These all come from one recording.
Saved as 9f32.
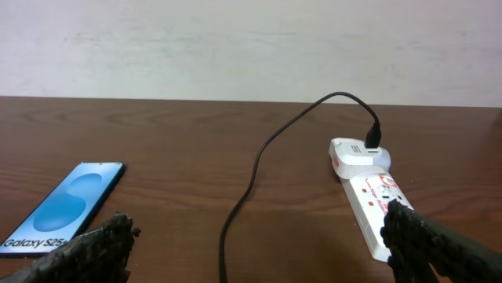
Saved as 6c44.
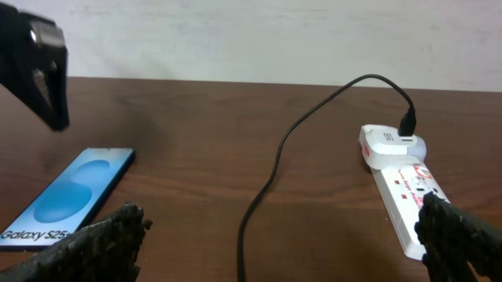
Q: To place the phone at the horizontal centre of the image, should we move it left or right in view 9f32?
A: right
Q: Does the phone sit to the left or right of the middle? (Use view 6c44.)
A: left
